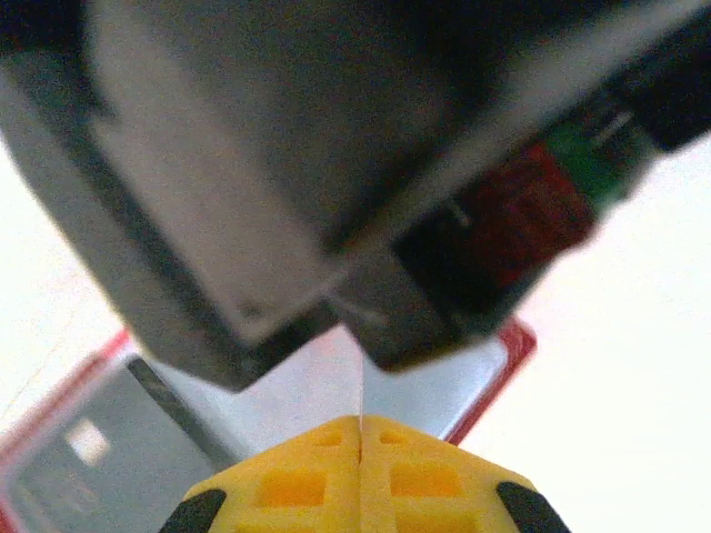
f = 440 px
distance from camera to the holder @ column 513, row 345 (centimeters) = 16.1
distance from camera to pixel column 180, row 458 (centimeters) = 14.1
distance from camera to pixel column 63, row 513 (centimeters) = 13.8
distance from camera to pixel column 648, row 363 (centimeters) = 16.2
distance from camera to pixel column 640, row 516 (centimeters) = 15.6
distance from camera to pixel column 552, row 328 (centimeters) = 16.3
